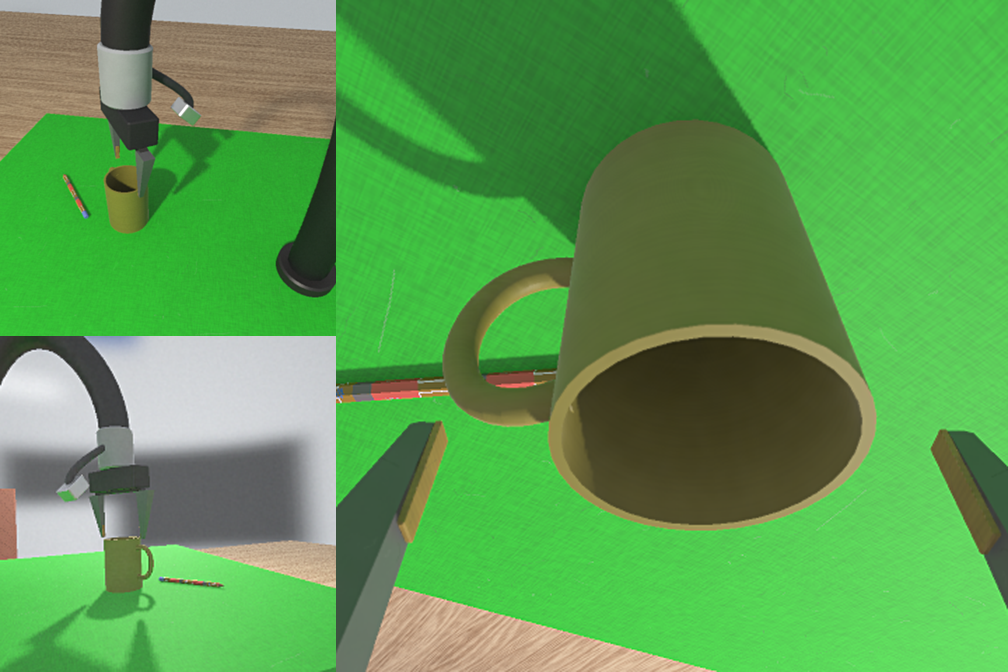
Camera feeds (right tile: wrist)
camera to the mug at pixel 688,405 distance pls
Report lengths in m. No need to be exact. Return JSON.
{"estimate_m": 0.19}
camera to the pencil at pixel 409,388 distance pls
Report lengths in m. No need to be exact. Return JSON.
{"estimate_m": 0.25}
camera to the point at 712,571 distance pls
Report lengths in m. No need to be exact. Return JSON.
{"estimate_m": 0.38}
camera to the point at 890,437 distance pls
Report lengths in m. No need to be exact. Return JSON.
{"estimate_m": 0.29}
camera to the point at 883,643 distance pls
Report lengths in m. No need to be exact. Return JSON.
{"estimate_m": 0.47}
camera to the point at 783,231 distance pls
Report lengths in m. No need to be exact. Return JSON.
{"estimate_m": 0.15}
